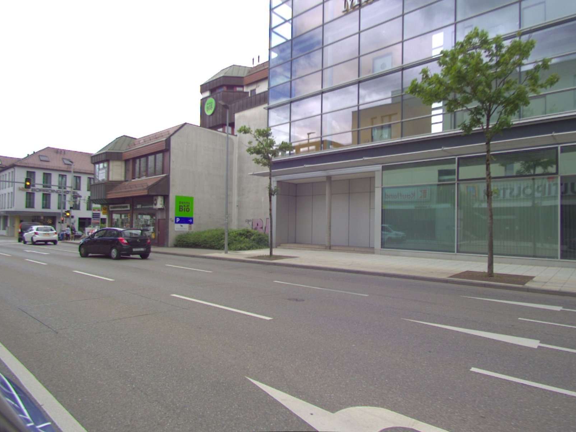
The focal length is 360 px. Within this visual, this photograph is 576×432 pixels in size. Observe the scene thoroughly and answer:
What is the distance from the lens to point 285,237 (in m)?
23.3

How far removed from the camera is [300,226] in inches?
935

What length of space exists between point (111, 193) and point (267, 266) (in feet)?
70.8

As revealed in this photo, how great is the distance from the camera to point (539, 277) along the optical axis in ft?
31.5

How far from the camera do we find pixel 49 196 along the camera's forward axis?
192 feet

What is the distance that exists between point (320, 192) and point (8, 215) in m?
57.1

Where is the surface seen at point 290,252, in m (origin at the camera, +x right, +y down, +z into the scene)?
(0.15, 1.79, 18.37)

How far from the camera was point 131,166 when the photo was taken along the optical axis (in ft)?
97.4

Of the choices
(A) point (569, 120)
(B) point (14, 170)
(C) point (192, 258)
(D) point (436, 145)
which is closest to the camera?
(A) point (569, 120)

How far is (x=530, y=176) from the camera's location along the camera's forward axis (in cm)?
1332

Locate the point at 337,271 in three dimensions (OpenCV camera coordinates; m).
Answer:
(1.64, 1.80, 11.90)

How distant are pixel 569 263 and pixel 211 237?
60.3 feet

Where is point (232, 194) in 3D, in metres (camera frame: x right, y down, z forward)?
(-4.60, -1.76, 30.17)

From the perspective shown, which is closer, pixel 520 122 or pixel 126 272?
pixel 126 272

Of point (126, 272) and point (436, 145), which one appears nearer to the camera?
point (126, 272)

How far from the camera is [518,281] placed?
9.06 meters

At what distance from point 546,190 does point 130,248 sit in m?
16.9

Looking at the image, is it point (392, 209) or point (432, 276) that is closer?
point (432, 276)

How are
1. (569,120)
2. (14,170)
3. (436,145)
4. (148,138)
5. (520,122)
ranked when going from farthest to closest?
(14,170), (148,138), (436,145), (520,122), (569,120)

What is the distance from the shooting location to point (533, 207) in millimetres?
13237

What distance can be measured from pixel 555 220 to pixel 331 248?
10270mm

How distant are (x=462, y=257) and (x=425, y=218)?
232 centimetres

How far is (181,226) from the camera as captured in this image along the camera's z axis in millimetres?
26681
